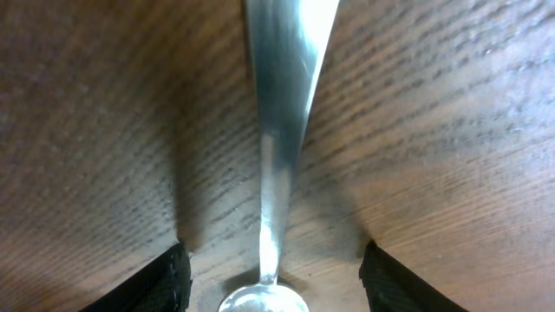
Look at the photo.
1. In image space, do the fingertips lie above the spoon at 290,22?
no
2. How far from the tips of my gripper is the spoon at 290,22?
7.4 cm
